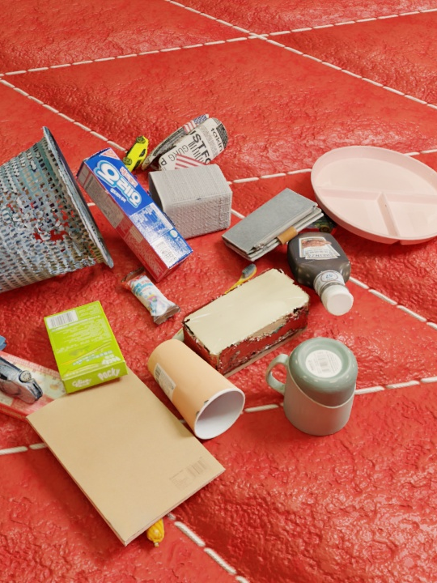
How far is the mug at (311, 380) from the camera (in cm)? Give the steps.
Endpoints: (315, 337), (315, 435)
Physical span ≈ 12.2 cm
Span in the image = 435 - 337 = 98 px
Focal length ≈ 740 px
Distance = focal length * physical span / span in the image = 740 * 12.2 / 98 = 92.1 cm
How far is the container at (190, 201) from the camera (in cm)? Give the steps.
Endpoints: (149, 191), (232, 191)
Physical span ≈ 13.1 cm
Span in the image = 232 - 149 = 83 px
Distance = focal length * physical span / span in the image = 740 * 13.1 / 83 = 116.8 cm
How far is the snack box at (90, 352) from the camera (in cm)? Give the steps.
Endpoints: (72, 308), (97, 385)
Physical span ≈ 10.9 cm
Span in the image = sqrt((97 - 72)^2 + (385 - 308)^2) = 81 px
Distance = focal length * physical span / span in the image = 740 * 10.9 / 81 = 99.6 cm
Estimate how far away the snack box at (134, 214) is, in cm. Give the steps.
Endpoints: (89, 157), (175, 267)
Physical span ≈ 20.9 cm
Span in the image = sqrt((175 - 89)^2 + (267 - 157)^2) = 140 px
Distance = focal length * physical span / span in the image = 740 * 20.9 / 140 = 110.5 cm
